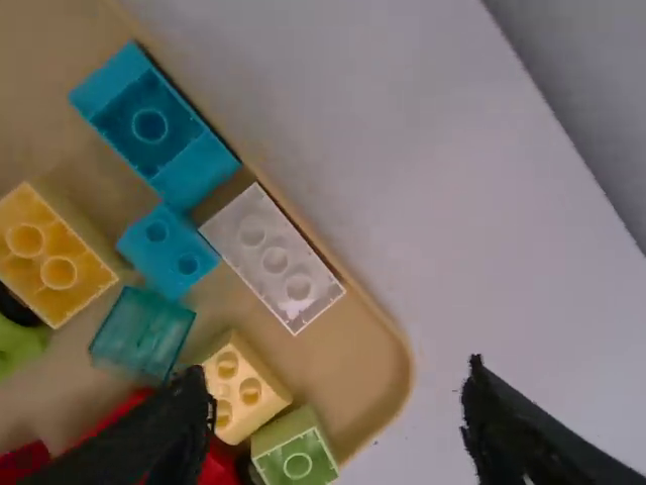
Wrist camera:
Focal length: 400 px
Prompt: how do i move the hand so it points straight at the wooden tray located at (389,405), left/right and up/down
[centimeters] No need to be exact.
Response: Right: 3 centimeters; down: 9 centimeters.

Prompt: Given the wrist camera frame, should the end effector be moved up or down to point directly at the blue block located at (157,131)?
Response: Up.

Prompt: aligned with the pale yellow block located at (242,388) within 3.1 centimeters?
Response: Nope.

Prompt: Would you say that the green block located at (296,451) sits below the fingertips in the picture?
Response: Yep.

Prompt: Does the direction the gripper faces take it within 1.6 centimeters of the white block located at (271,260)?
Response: Nope.

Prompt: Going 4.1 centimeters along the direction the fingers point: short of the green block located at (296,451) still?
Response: Yep.

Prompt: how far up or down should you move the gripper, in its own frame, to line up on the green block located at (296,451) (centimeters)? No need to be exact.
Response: Down: 9 centimeters.

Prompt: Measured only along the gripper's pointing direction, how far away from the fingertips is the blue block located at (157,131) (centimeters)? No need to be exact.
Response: Around 9 centimeters.

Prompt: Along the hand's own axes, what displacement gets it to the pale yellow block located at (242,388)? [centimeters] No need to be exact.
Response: Left: 4 centimeters; down: 6 centimeters; forward: 6 centimeters.

